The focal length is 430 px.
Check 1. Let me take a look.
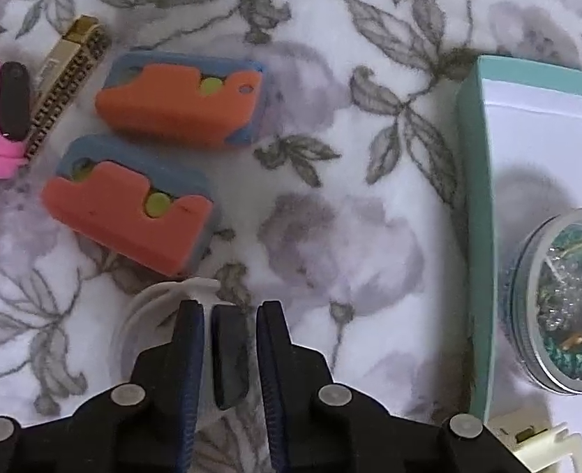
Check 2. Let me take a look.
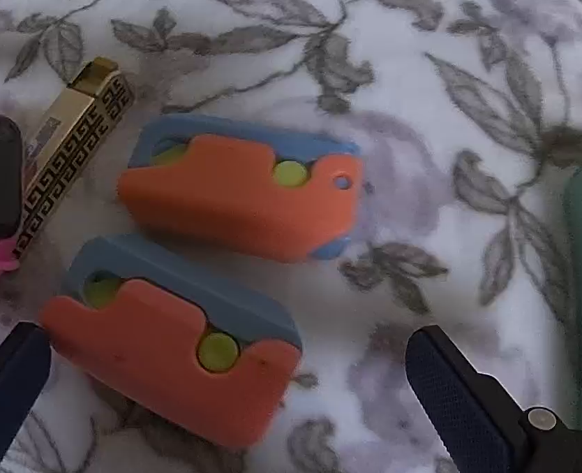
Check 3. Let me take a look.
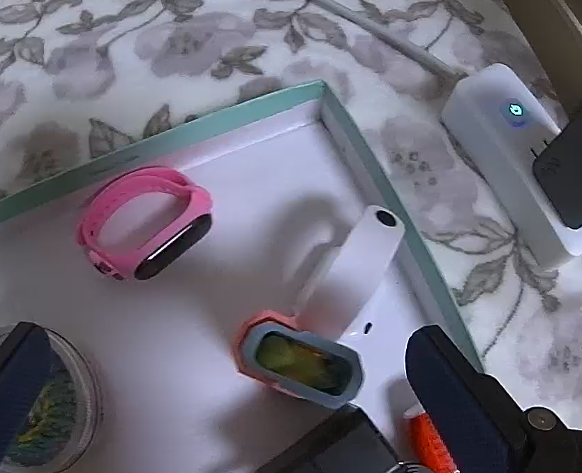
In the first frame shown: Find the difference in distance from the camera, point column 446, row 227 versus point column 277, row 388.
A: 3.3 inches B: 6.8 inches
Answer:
A
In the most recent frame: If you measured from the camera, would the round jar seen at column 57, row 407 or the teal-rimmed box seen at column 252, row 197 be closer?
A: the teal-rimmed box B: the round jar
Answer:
B
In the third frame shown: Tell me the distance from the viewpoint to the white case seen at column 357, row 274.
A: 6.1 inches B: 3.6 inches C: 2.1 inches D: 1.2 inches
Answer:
A
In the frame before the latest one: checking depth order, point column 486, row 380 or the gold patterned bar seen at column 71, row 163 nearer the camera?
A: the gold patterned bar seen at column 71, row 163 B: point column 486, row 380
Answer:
B
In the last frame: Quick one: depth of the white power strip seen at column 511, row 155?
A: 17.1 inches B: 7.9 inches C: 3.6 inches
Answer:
B
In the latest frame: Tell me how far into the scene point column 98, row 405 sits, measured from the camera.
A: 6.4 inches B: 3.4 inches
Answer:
A
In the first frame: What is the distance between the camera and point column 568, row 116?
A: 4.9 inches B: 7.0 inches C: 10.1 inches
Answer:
B
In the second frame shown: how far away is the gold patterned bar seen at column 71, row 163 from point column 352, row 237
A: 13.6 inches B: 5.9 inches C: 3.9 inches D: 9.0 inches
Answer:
C
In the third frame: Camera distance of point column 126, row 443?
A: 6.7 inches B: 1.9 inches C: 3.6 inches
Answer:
A
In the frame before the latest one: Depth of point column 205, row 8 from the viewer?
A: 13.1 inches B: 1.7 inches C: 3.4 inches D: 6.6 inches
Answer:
D
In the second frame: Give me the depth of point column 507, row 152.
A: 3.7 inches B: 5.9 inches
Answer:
B
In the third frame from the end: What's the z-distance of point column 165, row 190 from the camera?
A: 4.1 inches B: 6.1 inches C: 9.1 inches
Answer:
B
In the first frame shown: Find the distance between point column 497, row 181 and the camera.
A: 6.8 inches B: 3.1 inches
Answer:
A
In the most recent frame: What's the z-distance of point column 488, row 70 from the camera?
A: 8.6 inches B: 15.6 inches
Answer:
A
